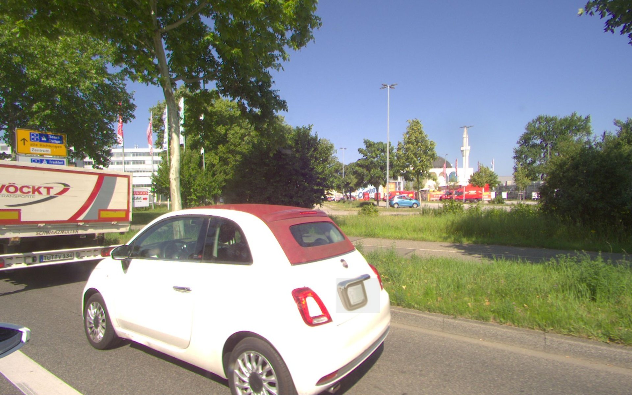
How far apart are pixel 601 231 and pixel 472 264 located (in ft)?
21.5

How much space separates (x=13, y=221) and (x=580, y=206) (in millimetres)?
14565

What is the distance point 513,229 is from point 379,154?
25953 millimetres

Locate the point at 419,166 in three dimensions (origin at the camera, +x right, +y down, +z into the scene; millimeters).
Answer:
(6415, -2242, 20113)

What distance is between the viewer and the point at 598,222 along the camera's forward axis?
10805 millimetres

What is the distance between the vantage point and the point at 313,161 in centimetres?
1699

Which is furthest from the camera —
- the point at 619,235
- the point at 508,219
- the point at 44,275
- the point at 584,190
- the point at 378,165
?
the point at 378,165

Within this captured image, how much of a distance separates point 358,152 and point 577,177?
1101 inches

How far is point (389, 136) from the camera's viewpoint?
33999 mm

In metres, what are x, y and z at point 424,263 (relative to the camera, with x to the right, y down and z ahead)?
(2.45, 1.31, 7.35)

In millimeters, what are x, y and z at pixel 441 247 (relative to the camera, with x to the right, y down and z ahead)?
(4034, 1343, 10415)

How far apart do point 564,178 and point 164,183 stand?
21.5 meters

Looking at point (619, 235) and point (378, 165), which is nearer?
point (619, 235)

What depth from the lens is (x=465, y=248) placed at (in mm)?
10071

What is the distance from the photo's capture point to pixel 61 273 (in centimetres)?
742

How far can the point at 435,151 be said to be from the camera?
851 inches

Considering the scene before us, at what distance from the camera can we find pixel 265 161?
615 inches

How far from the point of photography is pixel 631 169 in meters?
10.1

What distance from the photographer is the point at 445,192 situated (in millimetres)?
72820

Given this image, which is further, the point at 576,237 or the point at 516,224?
the point at 516,224

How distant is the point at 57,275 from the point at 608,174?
15444mm

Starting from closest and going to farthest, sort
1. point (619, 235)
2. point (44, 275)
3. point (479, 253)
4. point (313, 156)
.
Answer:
1. point (44, 275)
2. point (479, 253)
3. point (619, 235)
4. point (313, 156)
